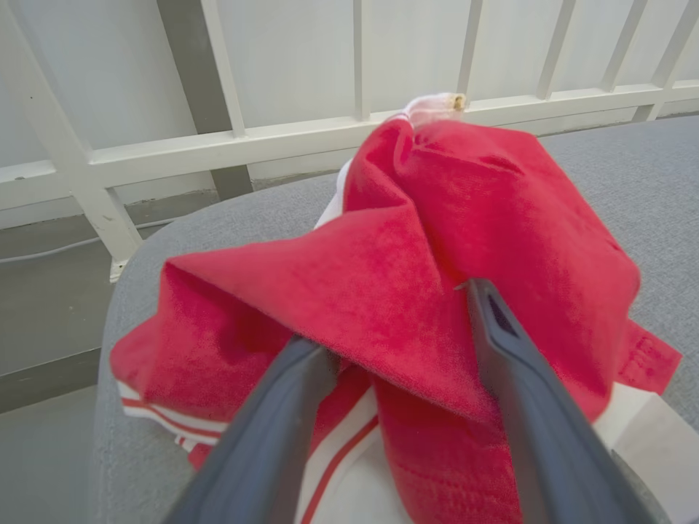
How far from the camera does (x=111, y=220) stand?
571mm

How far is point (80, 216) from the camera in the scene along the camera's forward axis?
611 mm

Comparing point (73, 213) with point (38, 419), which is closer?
point (38, 419)

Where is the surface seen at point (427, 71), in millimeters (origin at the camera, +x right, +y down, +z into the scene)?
(135, -329, 596)

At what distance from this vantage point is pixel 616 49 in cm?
67.1

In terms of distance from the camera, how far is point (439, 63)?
0.592m

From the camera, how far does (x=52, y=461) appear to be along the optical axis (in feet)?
1.423

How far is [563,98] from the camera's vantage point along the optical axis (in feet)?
2.256

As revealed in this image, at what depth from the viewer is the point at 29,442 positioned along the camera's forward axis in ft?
1.474

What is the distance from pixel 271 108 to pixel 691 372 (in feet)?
1.876

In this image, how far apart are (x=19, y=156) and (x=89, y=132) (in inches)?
3.29

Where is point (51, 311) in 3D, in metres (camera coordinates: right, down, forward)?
(-0.378, 0.063, 0.488)

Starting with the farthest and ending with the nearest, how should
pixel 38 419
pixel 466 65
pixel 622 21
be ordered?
pixel 622 21 → pixel 466 65 → pixel 38 419

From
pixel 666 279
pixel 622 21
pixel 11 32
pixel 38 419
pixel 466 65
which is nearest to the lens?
pixel 666 279

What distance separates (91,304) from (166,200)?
0.704 feet

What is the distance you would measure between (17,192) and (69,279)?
0.415 feet

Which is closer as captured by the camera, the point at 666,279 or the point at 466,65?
the point at 666,279

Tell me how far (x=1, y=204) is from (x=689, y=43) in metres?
1.322

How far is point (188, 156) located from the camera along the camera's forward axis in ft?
1.675

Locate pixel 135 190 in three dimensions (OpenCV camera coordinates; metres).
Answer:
(-0.358, -0.121, 0.639)

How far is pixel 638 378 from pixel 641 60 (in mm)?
1021

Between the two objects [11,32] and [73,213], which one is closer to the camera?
[11,32]

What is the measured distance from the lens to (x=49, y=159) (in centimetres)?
48.5
